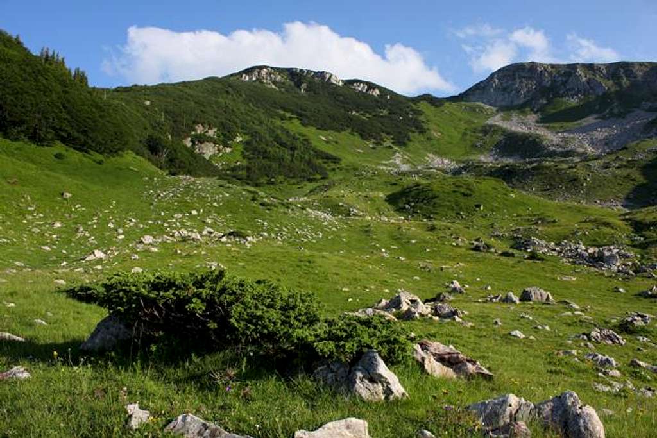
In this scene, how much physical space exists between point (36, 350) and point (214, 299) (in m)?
4.73

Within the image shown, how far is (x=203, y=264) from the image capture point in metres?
29.1

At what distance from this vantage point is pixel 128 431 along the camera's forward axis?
23.1 ft

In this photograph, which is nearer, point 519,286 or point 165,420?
point 165,420

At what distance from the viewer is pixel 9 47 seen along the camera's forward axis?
67.9 meters

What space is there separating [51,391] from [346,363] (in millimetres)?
5385

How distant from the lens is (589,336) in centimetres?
2198

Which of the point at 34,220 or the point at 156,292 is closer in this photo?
the point at 156,292

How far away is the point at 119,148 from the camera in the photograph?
201 ft

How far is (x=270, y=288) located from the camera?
11727 millimetres

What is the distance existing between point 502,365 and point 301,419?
10.2 meters

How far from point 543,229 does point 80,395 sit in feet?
220

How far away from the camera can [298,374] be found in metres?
9.33

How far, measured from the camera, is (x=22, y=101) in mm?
52969

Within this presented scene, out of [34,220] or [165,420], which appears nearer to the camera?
[165,420]

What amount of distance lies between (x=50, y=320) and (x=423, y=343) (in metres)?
11.5

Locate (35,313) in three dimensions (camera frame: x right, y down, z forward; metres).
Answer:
(-9.55, 3.09, 15.41)

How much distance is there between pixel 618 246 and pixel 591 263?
10168mm

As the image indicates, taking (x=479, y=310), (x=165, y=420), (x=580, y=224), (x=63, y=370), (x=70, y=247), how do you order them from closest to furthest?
1. (x=165, y=420)
2. (x=63, y=370)
3. (x=479, y=310)
4. (x=70, y=247)
5. (x=580, y=224)

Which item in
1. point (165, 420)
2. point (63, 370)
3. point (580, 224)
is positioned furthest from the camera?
point (580, 224)

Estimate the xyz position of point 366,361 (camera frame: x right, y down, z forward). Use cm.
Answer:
(71, 271, 898)

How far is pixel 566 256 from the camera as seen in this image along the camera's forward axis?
52.0m

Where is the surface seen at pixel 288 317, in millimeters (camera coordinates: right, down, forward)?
(-896, 2192, 10562)
